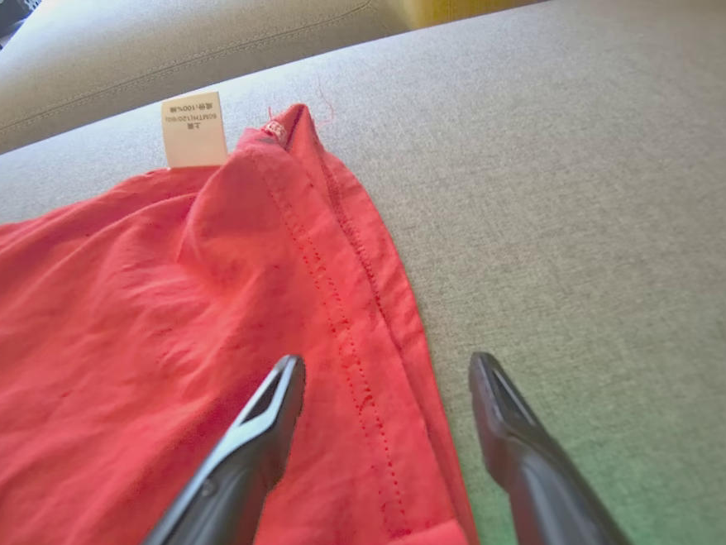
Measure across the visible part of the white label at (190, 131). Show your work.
Physical size ≈ 2.8 cm
Opposite edges: (163, 135), (223, 127)
Apparent size = √((223 − 163)² + (135 − 127)²) = 61 px
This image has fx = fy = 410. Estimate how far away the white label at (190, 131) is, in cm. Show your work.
Depth = focal length × physical size / apparent size = 410 × 2.8 / 61 = 18.8 cm
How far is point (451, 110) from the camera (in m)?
0.197
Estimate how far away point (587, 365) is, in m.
0.114
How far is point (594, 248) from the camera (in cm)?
13.7
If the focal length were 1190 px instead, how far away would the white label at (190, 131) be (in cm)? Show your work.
Depth = focal length × physical size / apparent size = 1190 × 2.8 / 61 = 54.6 cm
